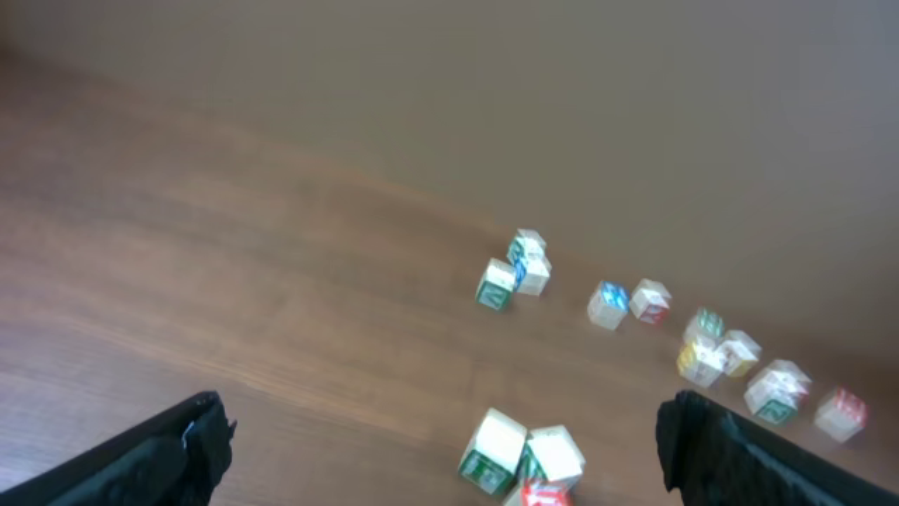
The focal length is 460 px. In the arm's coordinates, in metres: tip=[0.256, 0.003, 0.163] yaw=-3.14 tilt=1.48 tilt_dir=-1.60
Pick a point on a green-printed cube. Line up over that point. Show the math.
Green-printed cube: at (497, 280)
Going straight down, the gripper lands: below the image
Offset right in the image ≈ 0.104 m
Offset up in the image ≈ 0.302 m
Image right, in the arm's axes = (cos(yaw), sin(yaw)) = (cos(-3.14), sin(-3.14)) = (-1.000, -0.002)
Image up, in the arm's axes = (-sin(yaw), cos(yaw)) = (0.002, -1.000)
Move = offset right * image right + offset up * image up = 0.104 * (-1.000, -0.002) + 0.302 * (0.002, -1.000) = (-0.103, -0.302) m
Goal = tip + move = (0.256, 0.003) + (-0.103, -0.302) = (0.153, -0.299) m
Distance to move = sqrt((-0.103)^2 + (-0.302)^2) = 0.319 m
Lined up already (within 0.02 m)? 0.319 >= 0.02, so no
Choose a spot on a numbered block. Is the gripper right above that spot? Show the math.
Numbered block: at (492, 456)
Going straight down, the gripper lands: below the image
Offset right in the image ≈ 0.083 m
Offset up in the image ≈ 0.106 m
Image right, in the arm's axes = (cos(yaw), sin(yaw)) = (cos(-3.14), sin(-3.14)) = (-1.000, -0.002)
Image up, in the arm's axes = (-sin(yaw), cos(yaw)) = (0.002, -1.000)
Move = offset right * image right + offset up * image up = 0.083 * (-1.000, -0.002) + 0.106 * (0.002, -1.000) = (-0.083, -0.106) m
Goal = tip + move = (0.256, 0.003) + (-0.083, -0.106) = (0.173, -0.103) m
Distance to move = sqrt((-0.083)^2 + (-0.106)^2) = 0.135 m
Lined up (within 0.02 m)? 0.135 >= 0.02, so no
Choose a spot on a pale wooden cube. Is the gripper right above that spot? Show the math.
Pale wooden cube: at (607, 308)
Going straight down, the gripper lands: below the image
Offset right in the image ≈ 0.240 m
Offset up in the image ≈ 0.328 m
Image right, in the arm's axes = (cos(yaw), sin(yaw)) = (cos(-3.14), sin(-3.14)) = (-1.000, -0.002)
Image up, in the arm's axes = (-sin(yaw), cos(yaw)) = (0.002, -1.000)
Move = offset right * image right + offset up * image up = 0.240 * (-1.000, -0.002) + 0.328 * (0.002, -1.000) = (-0.239, -0.328) m
Goal = tip + move = (0.256, 0.003) + (-0.239, -0.328) = (0.017, -0.325) m
Distance to move = sqrt((-0.239)^2 + (-0.328)^2) = 0.406 m
Lined up (within 0.02 m)? 0.406 >= 0.02, so no
